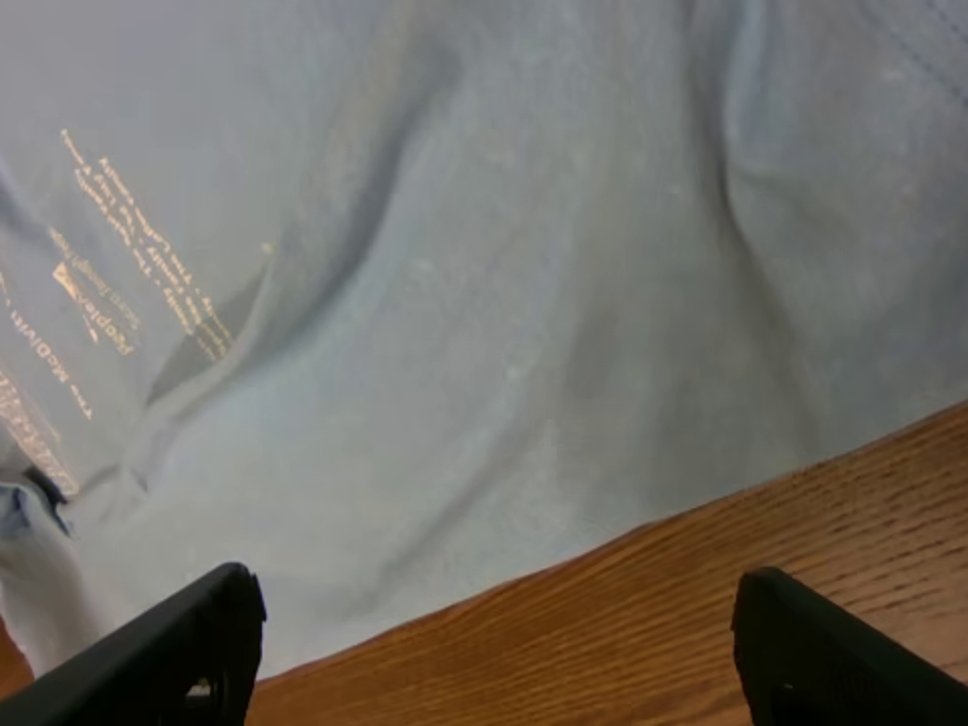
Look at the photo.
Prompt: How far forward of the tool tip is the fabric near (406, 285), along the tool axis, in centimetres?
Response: around 11.4 cm

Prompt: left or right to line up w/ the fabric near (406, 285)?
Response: left

